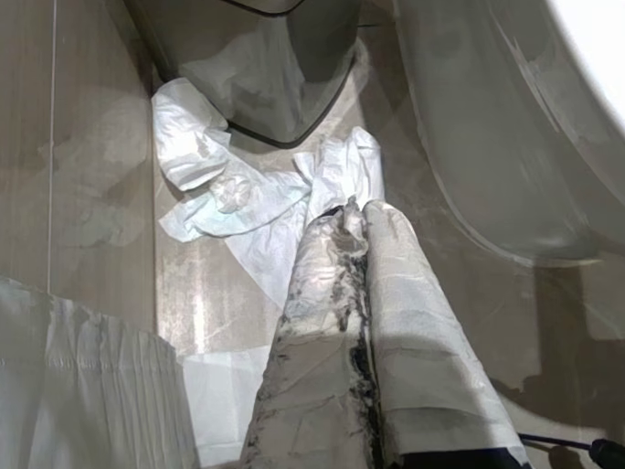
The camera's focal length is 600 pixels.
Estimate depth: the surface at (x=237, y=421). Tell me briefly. 0.643 m from the camera.
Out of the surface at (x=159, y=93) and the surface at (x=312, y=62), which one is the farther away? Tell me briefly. The surface at (x=159, y=93) sits farther back.
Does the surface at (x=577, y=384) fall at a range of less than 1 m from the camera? Yes.
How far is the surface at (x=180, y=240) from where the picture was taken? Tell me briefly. I'd say 0.719 m.
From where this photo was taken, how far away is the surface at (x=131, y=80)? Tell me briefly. I'd estimate 0.681 m.
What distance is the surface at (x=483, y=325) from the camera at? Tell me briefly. That's 0.680 m.
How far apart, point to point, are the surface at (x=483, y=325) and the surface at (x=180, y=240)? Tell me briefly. My estimate is 0.370 m.
